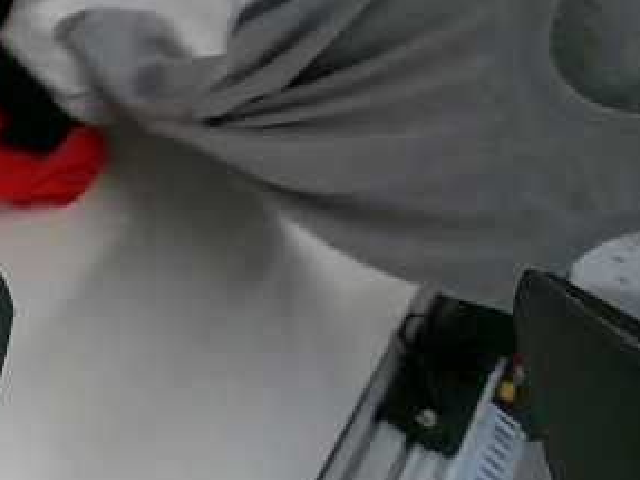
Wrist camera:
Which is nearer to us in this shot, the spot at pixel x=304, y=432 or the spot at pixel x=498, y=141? The spot at pixel x=498, y=141.
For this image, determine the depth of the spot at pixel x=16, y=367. ~57.8 cm.
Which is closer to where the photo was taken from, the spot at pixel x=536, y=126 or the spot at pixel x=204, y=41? The spot at pixel x=536, y=126.
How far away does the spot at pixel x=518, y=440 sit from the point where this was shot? ~72.1 cm.
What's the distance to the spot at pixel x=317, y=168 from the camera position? ~51.7 cm.
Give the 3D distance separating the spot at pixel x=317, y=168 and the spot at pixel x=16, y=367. ~24.6 cm.
